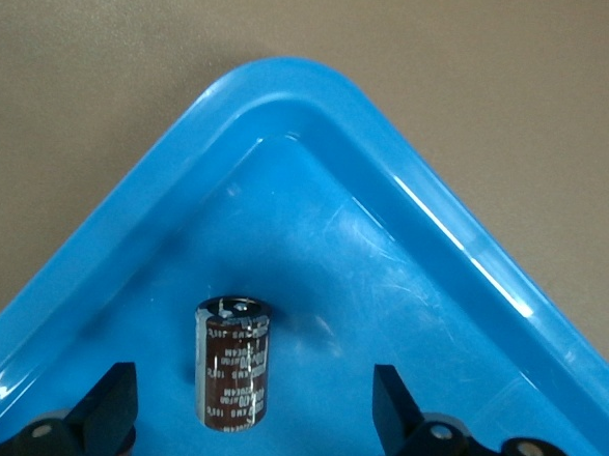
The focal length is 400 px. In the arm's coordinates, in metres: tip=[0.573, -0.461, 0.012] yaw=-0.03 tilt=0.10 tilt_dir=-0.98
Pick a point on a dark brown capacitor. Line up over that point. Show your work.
Dark brown capacitor: at (233, 370)
Where the gripper would land: (255, 386)
Error right in the image ≈ -0.007 m
Error up in the image ≈ 0.014 m
Image right, in the arm's axes = (cos(yaw), sin(yaw)) = (cos(-0.03), sin(-0.03)) = (1.000, -0.030)
Image up, in the arm's axes = (-sin(yaw), cos(yaw)) = (0.030, 1.000)
Move = error right × image right + error up × image up = -0.007 × (1.000, -0.030) + 0.014 × (0.030, 1.000) = (-0.007, 0.014) m
Target = tip + move = (0.573, -0.461) + (-0.007, 0.014) = (0.566, -0.447) m
Distance to move = √((-0.007)² + 0.014²) = 0.016 m
Already lined up (within 0.02 m)? 0.016 < 0.02, so yes
